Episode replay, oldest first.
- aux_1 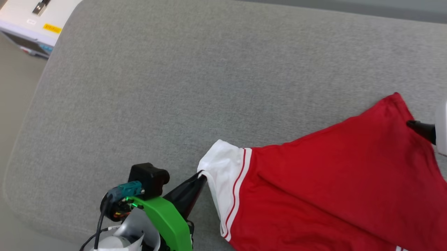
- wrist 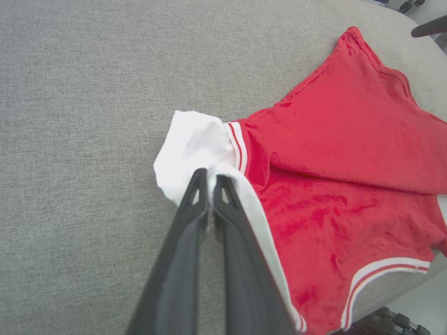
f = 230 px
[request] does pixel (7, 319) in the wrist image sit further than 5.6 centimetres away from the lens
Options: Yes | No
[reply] Yes
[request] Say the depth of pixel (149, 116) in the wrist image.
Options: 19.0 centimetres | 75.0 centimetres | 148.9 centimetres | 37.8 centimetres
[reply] 19.0 centimetres
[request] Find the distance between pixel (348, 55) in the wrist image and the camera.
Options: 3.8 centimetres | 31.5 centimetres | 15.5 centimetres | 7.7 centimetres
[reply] 31.5 centimetres
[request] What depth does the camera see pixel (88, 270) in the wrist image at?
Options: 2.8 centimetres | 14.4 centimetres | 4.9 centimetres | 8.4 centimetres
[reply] 14.4 centimetres
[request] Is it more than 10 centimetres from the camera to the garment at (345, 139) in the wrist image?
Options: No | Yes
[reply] Yes
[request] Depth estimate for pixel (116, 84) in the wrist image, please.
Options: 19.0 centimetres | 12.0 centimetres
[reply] 19.0 centimetres
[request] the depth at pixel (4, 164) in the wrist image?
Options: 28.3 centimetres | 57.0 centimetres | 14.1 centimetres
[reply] 14.1 centimetres
